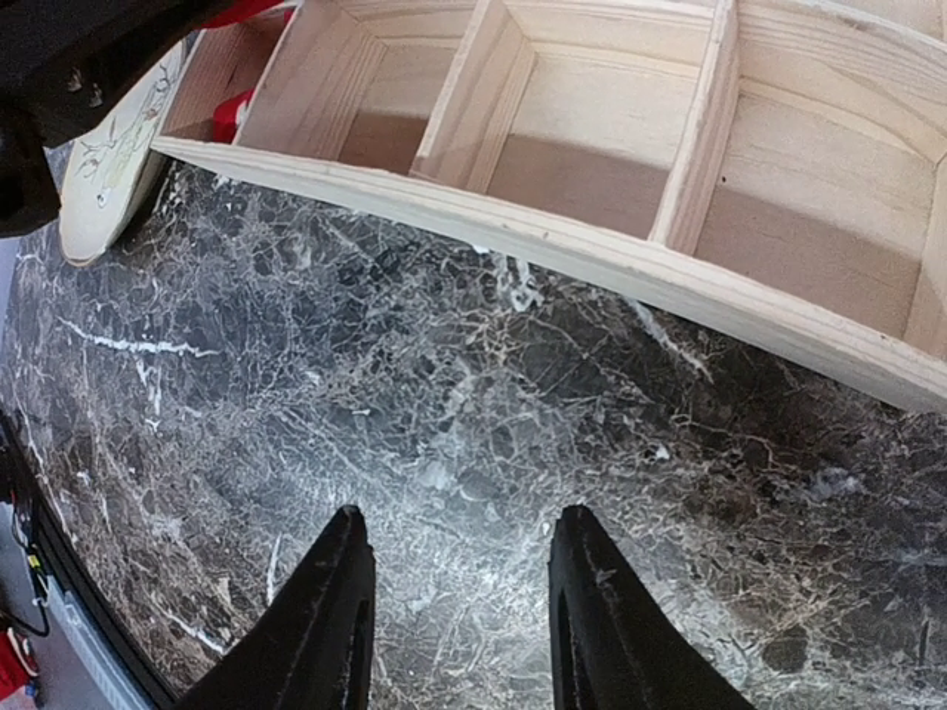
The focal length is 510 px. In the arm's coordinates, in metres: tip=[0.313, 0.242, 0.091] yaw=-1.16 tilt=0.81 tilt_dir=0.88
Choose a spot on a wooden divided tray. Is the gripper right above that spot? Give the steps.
Wooden divided tray: at (728, 163)
Going straight down, the gripper lands at: (577, 475)
Gap right in the image ≈ 0.053 m
Gap up in the image ≈ 0.095 m
Image right, in the arm's axes = (cos(yaw), sin(yaw)) = (cos(-1.16), sin(-1.16)) = (0.399, -0.917)
Image up, in the arm's axes = (-sin(yaw), cos(yaw)) = (0.917, 0.399)
Move = gap right × image right + gap up × image up = 0.053 × (0.399, -0.917) + 0.095 × (0.917, 0.399) = (0.108, -0.011) m
Goal = tip + move = (0.313, 0.242) + (0.108, -0.011) = (0.421, 0.231) m
Distance to move = √(0.108² + (-0.011)²) = 0.109 m
Lined up (within 0.02 m)? 0.109 ≥ 0.02, so no
